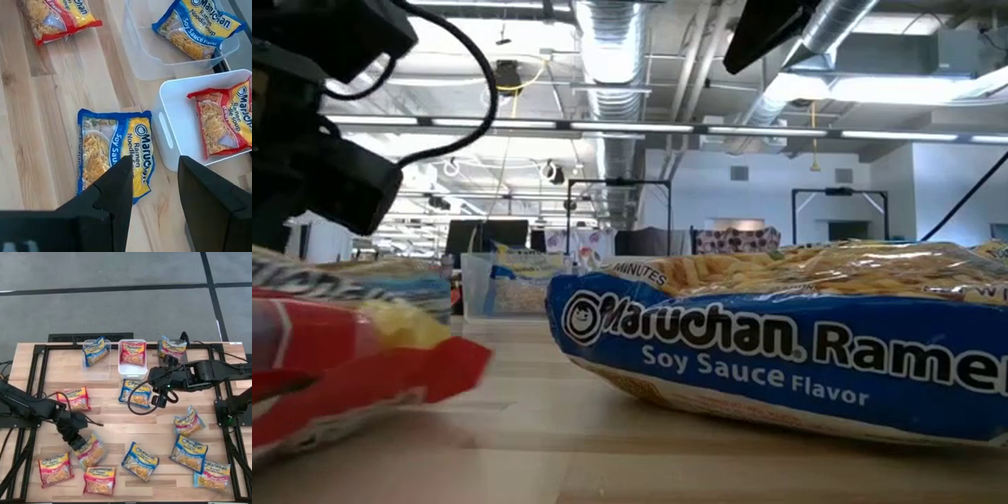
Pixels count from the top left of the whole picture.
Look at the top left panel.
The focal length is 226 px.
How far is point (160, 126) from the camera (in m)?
0.361
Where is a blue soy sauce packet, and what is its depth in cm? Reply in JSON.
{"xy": [113, 151], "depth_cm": 33.7}
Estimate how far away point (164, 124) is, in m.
0.348
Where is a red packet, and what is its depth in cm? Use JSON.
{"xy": [230, 120], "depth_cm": 38.8}
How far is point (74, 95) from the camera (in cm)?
38.4
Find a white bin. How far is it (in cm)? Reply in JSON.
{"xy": [170, 133], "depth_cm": 32.9}
